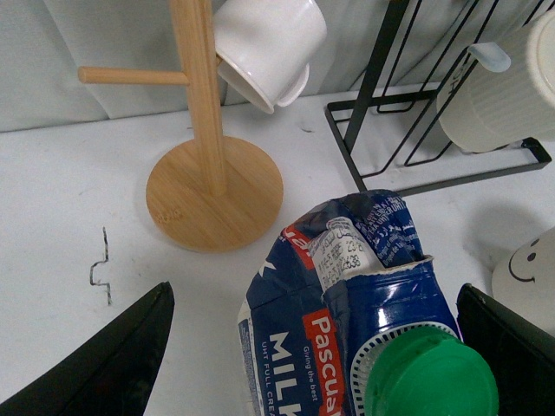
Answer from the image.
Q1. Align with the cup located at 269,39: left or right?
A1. left

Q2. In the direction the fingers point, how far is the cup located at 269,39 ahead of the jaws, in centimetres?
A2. 16.2

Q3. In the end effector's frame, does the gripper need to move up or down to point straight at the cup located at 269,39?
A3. up

